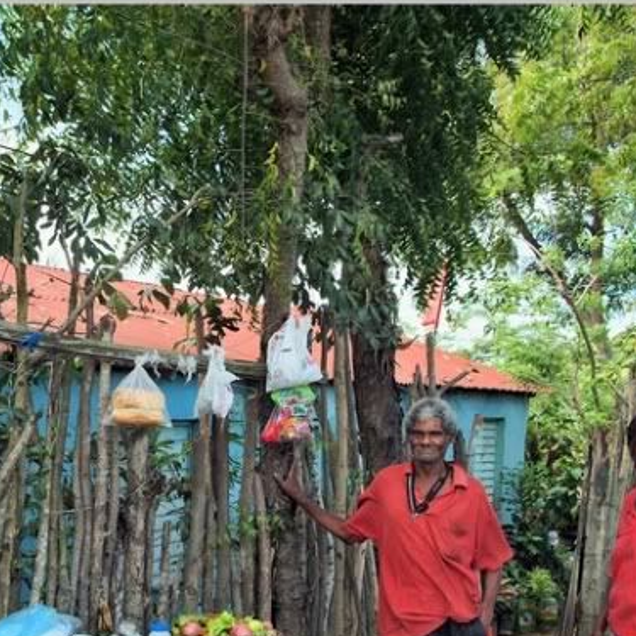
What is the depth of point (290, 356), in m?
3.73
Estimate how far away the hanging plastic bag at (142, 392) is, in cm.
334.6
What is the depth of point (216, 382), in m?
3.59
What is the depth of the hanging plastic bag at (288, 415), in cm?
376.2
